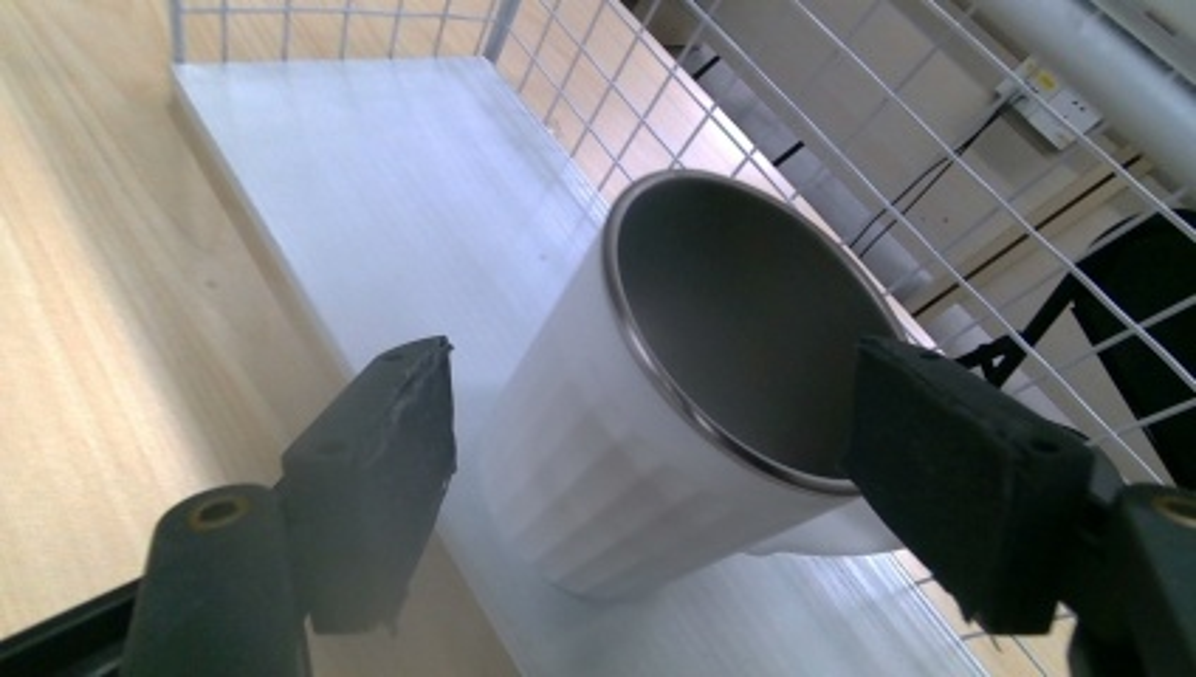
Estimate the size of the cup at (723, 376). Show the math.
True span ≈ 11.9 cm
Endpoints: (595, 593), (812, 226)
Span in the image = √((812 - 595)² + (593 - 226)²) = 426 px
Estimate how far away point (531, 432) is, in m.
0.155
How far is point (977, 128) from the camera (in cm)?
136.3
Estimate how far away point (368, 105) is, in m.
0.270
